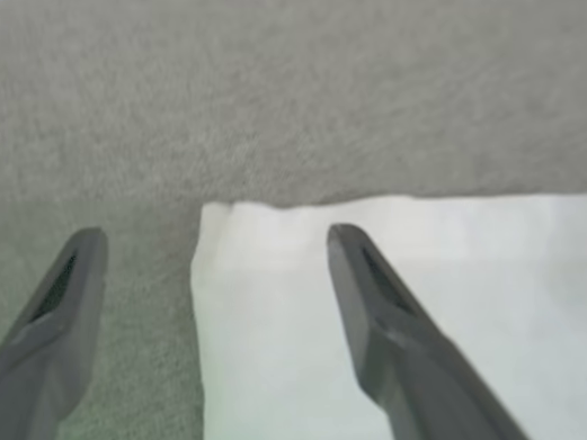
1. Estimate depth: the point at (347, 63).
The camera is 9.0 inches from the point at (347, 63).
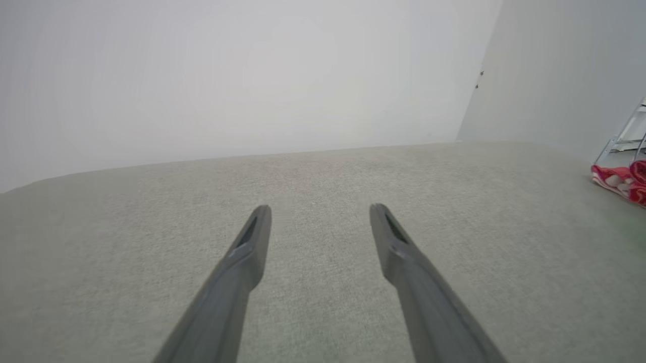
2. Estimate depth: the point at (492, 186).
The camera is 14.2 inches from the point at (492, 186).
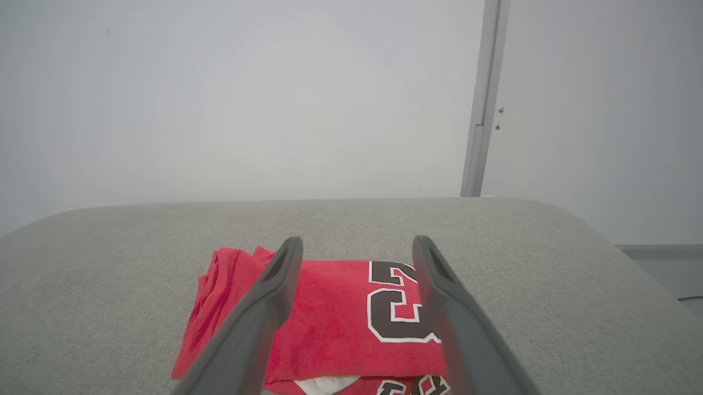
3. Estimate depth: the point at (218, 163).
The camera is 27.9 inches from the point at (218, 163).
